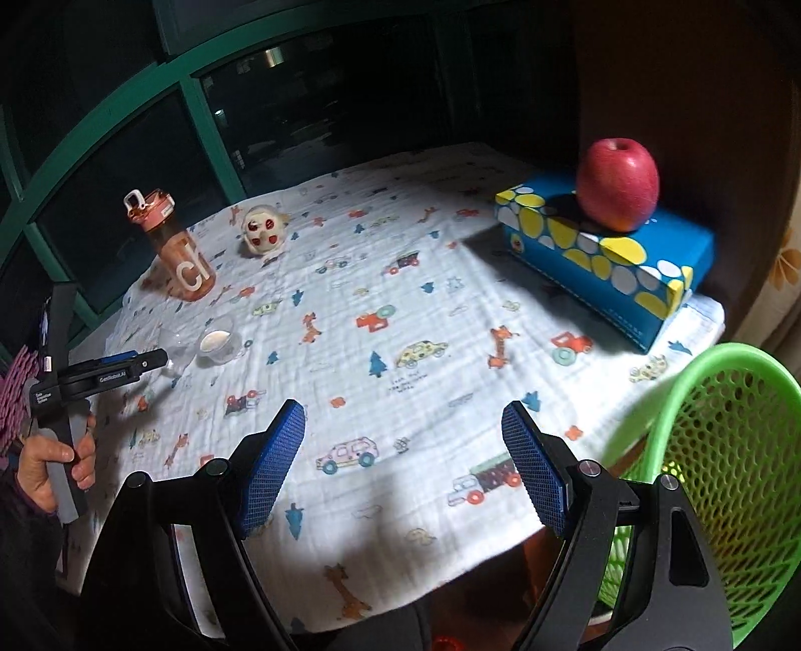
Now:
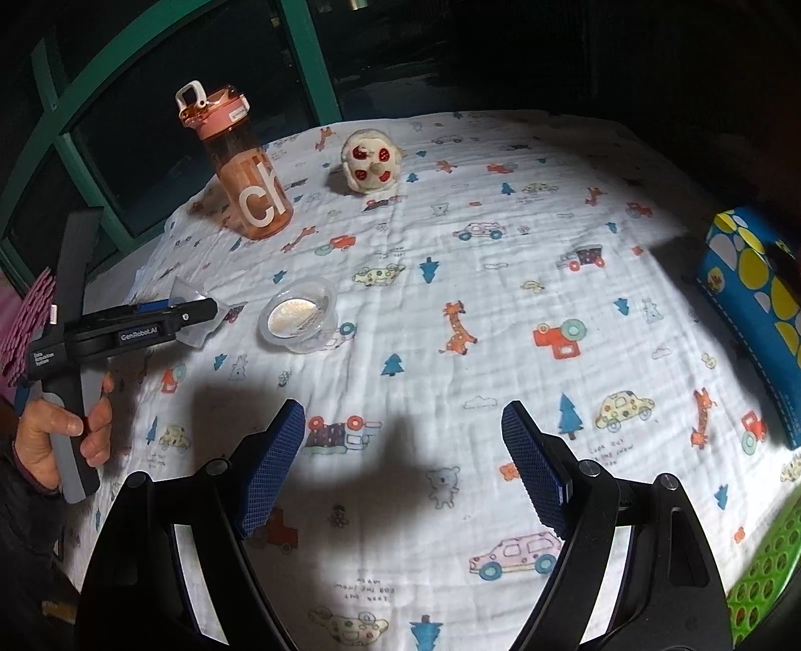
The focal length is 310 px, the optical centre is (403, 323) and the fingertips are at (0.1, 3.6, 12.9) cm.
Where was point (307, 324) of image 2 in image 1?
[224, 344]
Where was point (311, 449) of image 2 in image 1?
[228, 415]
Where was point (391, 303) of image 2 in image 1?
[273, 323]
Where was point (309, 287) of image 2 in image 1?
[223, 322]
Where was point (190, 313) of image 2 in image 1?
[148, 361]
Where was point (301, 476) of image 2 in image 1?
[223, 431]
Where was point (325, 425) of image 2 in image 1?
[236, 399]
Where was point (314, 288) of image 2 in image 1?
[226, 322]
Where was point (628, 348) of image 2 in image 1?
[427, 314]
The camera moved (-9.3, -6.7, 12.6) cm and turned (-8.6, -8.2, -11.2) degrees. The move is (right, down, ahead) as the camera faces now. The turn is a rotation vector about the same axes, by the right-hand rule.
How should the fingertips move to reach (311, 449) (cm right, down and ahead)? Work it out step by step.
Same point in image 1: (228, 415)
Lens distortion: noticeable, but triangulation still works here
With the camera's turn undone = (228, 415) rotated by (8.6, 8.2, 11.2) degrees = (277, 334)
Parallax in y = 334 − 449 = -115 px
Pixels from centre = 334 − 323 = 11 px
Depth = (focal length × move down − pixels from centre × move ahead) / parallax = (310 × (-6.7) − 11 × 12.6) / (-115) = (-2077 − 138.6) / (-115) = -2215.6 / (-115) = 19.3 cm
Right of the camera ≈ -6.3 cm
Down from the camera ≈ 8.7 cm
From the fingertips = (right, down, depth) − fingertips = (-6.3, 8.7, 19.3) − (0.1, 3.6, 12.9) = (-6.4, 5.1, 6.4) cm
Between the fingers? no
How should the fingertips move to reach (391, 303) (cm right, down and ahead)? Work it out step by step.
Same point in image 1: (273, 323)
Lens distortion: too large to triangulate
Depth by eye ≈ 26.2 cm
Right of the camera = (x − centre x) × depth / focal length = (391 − 403) × 26.2 / 310 = -1.0 cm
Down from the camera = (y − centre y) × depth / focal length = (303 − 323) × 26.2 / 310 = -1.7 cm
From the fingertips = (right, down, depth) − fingertips = (-1.0, -1.7, 26.2) − (0.1, 3.6, 12.9) = (-1.1, -5.3, 13.3) cm
Between the fingers? no
